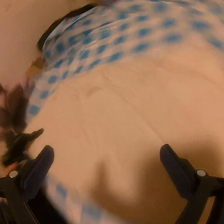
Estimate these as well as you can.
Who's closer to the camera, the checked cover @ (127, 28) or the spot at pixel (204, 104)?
the spot at pixel (204, 104)

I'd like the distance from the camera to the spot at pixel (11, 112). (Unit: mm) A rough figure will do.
about 523 millimetres

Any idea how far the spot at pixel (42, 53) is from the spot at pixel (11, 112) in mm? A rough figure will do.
about 426 millimetres

